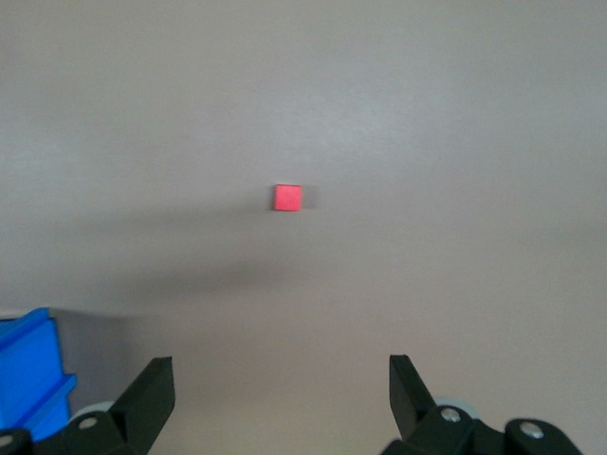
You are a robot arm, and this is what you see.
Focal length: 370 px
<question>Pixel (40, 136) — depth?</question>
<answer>Around 52.4 centimeters.</answer>
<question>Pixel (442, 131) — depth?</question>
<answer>Around 54.9 centimeters.</answer>
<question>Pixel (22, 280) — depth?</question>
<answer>Around 55.9 centimeters.</answer>
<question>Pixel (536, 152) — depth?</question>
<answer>Around 56.1 centimeters.</answer>
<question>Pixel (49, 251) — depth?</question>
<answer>Around 55.4 centimeters.</answer>
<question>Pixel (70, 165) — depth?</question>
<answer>Around 53.3 centimeters.</answer>
